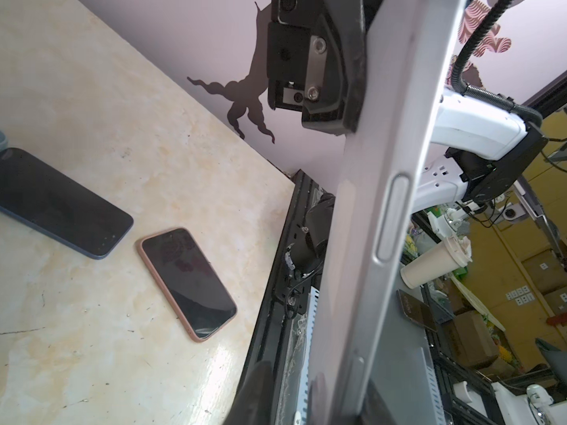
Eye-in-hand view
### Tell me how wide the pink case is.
approximately 7.4 centimeters

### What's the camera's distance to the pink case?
approximately 33.7 centimeters

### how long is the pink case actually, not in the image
approximately 15.2 centimeters

